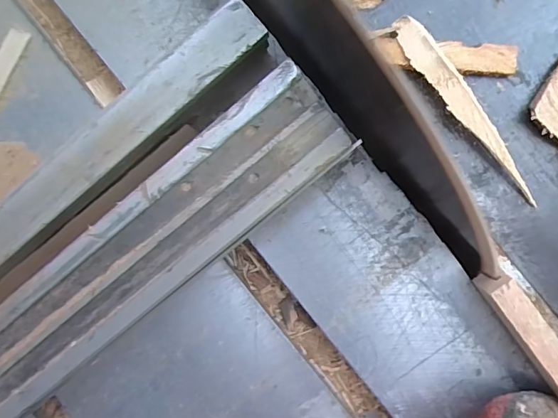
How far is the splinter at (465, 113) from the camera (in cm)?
24.1
